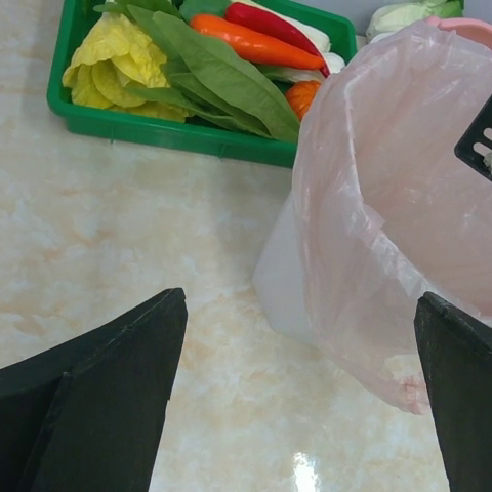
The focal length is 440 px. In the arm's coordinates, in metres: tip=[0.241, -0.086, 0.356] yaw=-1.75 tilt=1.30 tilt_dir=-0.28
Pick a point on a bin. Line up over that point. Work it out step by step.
Bin: at (428, 236)
Spot straight below the gripper: (170, 393)
Error right in the image ≈ 0.196 m
Error up in the image ≈ 0.131 m
Image right, in the arm's axes = (cos(yaw), sin(yaw)) = (cos(-1.75), sin(-1.75)) = (-0.178, -0.984)
Image up, in the arm's axes = (-sin(yaw), cos(yaw)) = (0.984, -0.178)
Move = error right × image right + error up × image up = 0.196 × (-0.178, -0.984) + 0.131 × (0.984, -0.178) = (0.094, -0.216) m
Target = tip + move = (0.241, -0.086) + (0.094, -0.216) = (0.335, -0.302) m
Distance to move = √(0.094² + (-0.216)²) = 0.236 m
Already lined up (within 0.02 m)? 0.236 ≥ 0.02, so no
